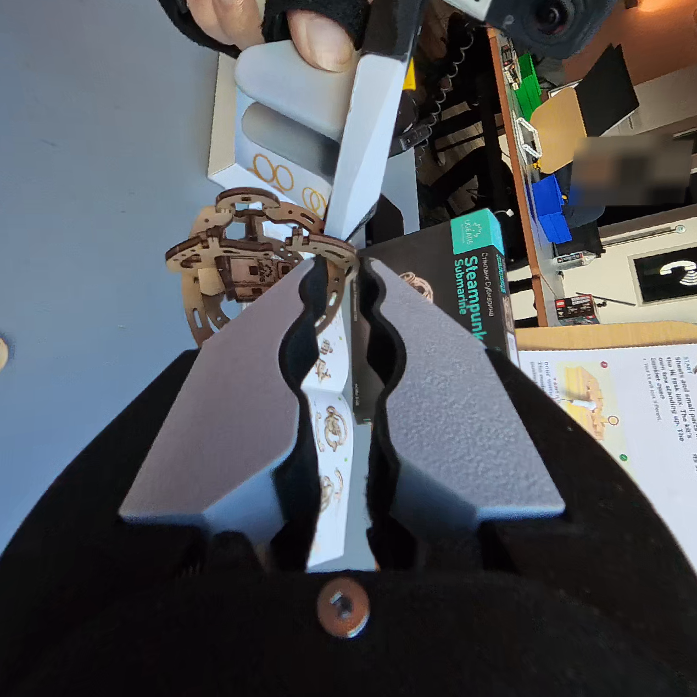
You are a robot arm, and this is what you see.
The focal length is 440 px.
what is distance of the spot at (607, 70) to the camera 164.7 cm
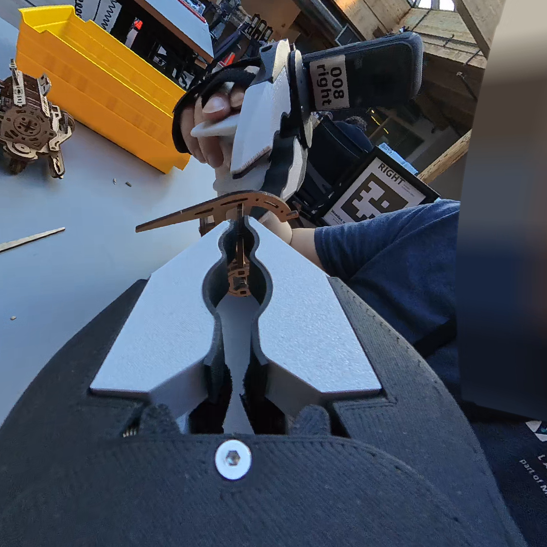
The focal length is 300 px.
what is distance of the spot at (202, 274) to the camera 9.6 cm
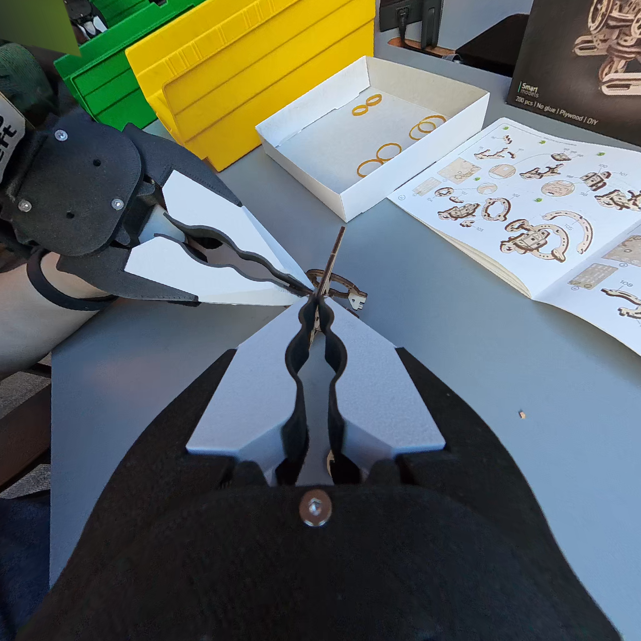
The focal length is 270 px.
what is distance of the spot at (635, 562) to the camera 12.1 cm
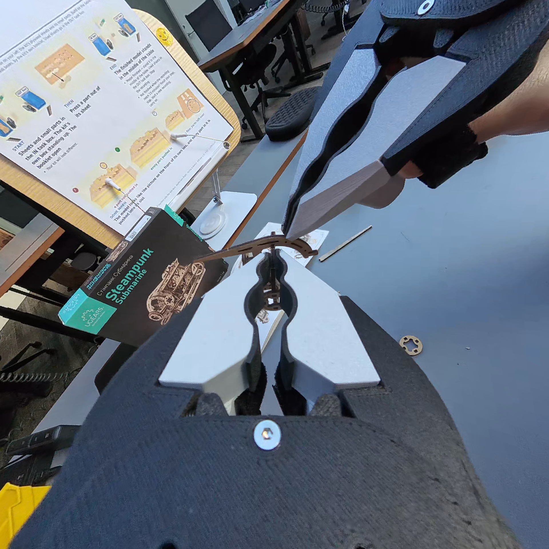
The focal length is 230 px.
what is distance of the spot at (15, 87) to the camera 29.2 cm
